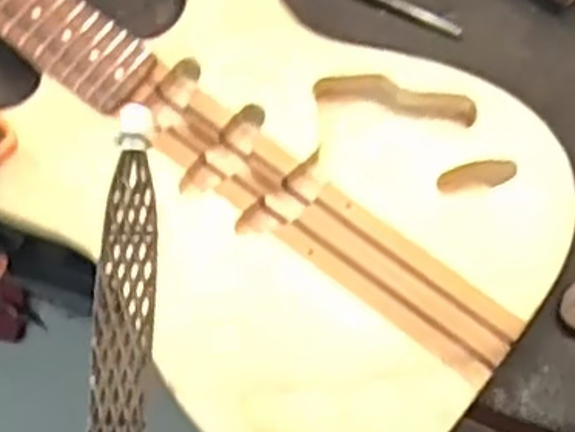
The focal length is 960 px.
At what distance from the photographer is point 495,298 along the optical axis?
65.1cm

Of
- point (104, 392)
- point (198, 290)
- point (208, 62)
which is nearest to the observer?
point (104, 392)

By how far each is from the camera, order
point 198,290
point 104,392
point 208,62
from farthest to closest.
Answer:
point 208,62, point 198,290, point 104,392

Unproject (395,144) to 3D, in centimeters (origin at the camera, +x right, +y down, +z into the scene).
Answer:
(7.9, -5.2, 70.0)

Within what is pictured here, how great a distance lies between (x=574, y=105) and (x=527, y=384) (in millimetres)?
214

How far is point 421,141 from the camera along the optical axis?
70.1cm

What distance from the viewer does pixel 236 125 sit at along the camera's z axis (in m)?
0.703

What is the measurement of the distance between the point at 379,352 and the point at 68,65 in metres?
0.308

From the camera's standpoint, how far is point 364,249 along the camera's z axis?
0.666 metres

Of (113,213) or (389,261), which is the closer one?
(113,213)

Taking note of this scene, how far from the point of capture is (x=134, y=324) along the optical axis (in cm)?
48.5

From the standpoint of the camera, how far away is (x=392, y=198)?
2.244 feet

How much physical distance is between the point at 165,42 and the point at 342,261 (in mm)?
213

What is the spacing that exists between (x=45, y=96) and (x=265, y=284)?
216 mm

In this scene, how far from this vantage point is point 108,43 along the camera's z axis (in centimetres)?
71.4

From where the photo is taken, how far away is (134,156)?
502 millimetres

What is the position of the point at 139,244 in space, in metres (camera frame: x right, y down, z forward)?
(-0.076, 0.015, 0.496)

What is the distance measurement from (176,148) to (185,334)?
14.1 cm

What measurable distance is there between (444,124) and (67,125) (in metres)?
0.275

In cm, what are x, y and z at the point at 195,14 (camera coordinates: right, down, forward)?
(-7.0, -15.2, 72.8)

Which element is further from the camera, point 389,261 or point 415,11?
point 415,11

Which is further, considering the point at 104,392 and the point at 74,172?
the point at 74,172

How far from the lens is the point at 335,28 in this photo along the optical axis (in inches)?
29.20
